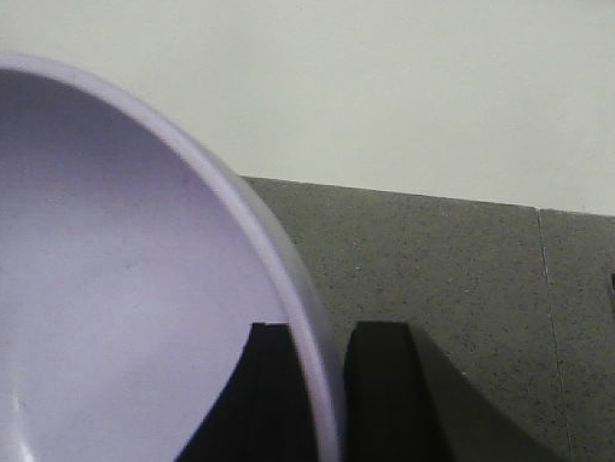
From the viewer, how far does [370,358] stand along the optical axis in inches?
3.98

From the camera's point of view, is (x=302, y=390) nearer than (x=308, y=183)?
Yes

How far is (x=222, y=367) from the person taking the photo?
15.5 centimetres

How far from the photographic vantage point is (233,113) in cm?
68.9

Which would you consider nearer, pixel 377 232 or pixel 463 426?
pixel 463 426

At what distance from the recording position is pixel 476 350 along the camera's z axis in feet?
1.663

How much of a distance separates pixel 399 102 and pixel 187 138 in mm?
557

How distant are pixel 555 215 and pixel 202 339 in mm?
580

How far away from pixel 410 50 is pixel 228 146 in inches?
9.73

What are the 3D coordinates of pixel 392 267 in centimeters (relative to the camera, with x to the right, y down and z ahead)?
(8.4, 3.7, 59.3)

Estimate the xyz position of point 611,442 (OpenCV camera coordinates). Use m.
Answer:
(0.222, 0.153, 0.436)

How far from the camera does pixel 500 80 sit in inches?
23.26

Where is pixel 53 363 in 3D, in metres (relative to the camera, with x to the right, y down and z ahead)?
(-0.070, 0.036, 0.171)

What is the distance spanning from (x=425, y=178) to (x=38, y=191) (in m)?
0.564

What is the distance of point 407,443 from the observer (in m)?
0.081

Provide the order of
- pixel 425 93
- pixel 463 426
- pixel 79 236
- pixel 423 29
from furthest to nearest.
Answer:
1. pixel 425 93
2. pixel 423 29
3. pixel 79 236
4. pixel 463 426

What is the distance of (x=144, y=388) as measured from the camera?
6.50 inches

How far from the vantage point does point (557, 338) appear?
51.5cm

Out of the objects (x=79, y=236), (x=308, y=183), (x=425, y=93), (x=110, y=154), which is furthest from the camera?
(x=308, y=183)

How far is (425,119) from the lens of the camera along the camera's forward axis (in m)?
0.635

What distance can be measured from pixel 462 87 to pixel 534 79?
0.070 meters

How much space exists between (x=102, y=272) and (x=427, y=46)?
0.500 metres
